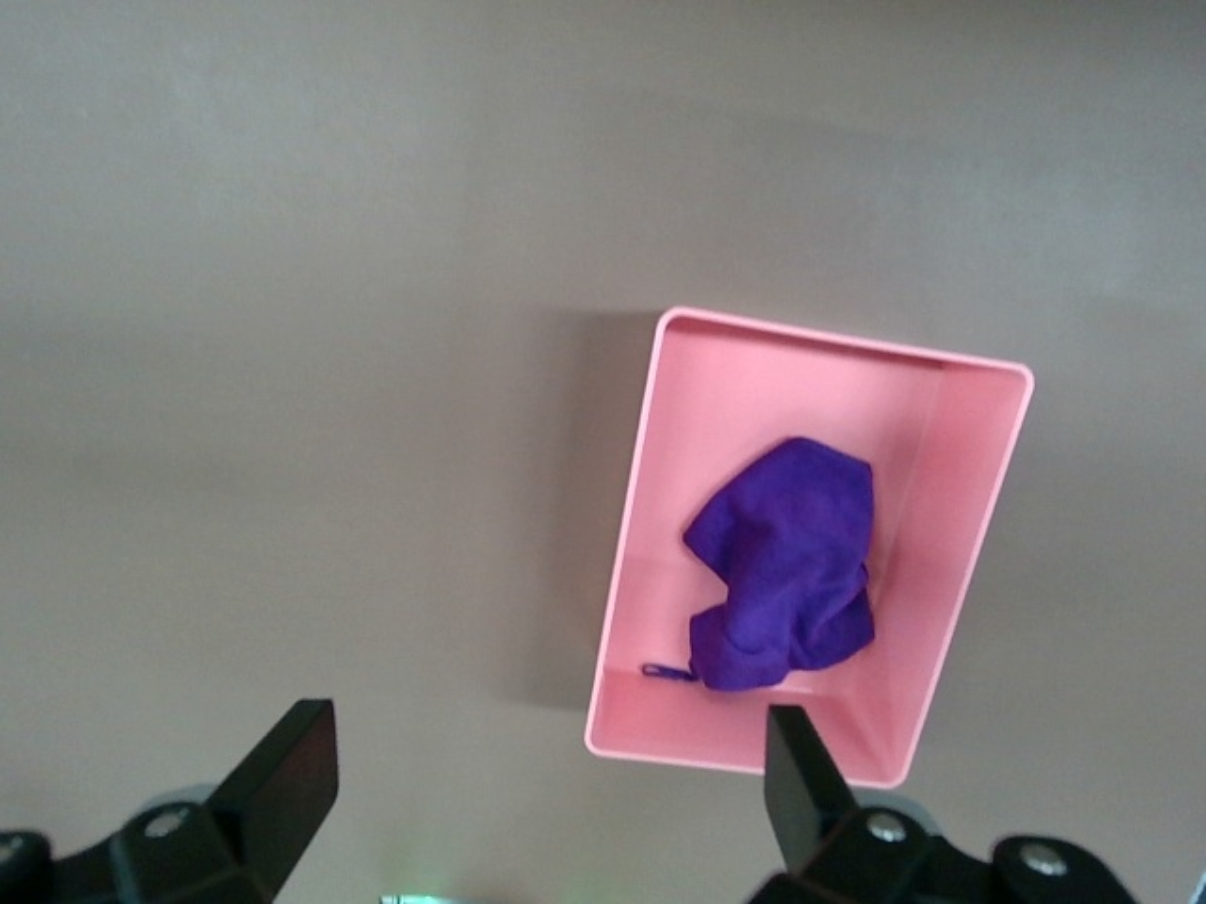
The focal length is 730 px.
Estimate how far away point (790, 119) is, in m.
0.500
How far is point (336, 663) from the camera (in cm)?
60.8
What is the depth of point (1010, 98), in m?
0.499
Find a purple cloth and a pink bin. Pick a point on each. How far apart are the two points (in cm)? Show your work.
Purple cloth: pixel (784, 528), depth: about 54.6 cm
Pink bin: pixel (739, 385), depth: about 55.1 cm
Gap in the image plane: about 11.3 cm
Depth gap = 55.1 - 54.6 = 0.5 cm
Straight-line distance = sqrt(gap in the image plane^2 + depth gap^2) = sqrt(11.3^2 + 0.5^2) = 11.3 cm
